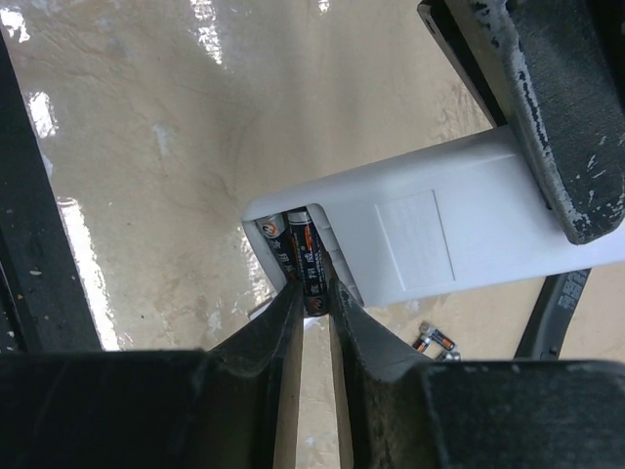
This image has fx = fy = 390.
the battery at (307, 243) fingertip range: 1 inch
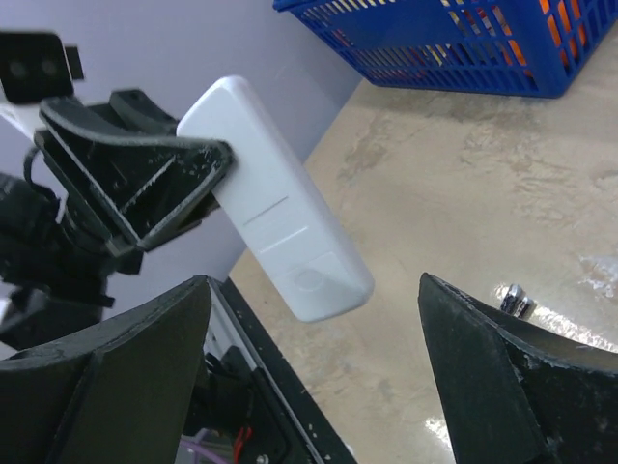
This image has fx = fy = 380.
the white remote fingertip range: 2 inches
